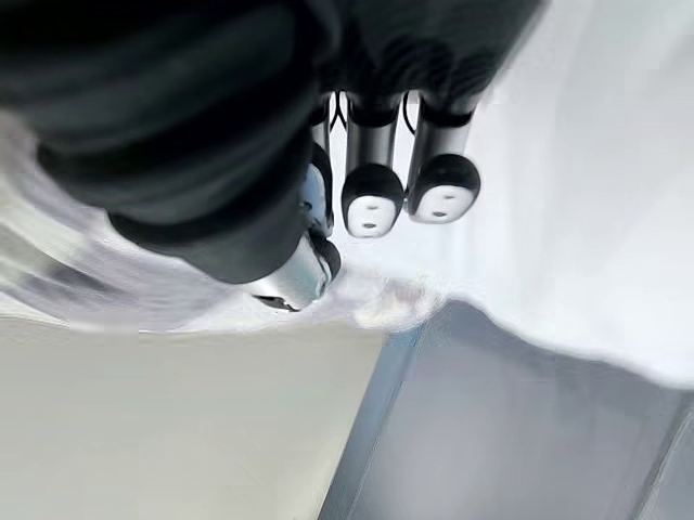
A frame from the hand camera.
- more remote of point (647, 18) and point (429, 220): Point (647, 18)
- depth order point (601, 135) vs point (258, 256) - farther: Point (601, 135)
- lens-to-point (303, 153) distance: 66 millimetres
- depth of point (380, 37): 63 millimetres
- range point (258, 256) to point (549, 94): 244 millimetres
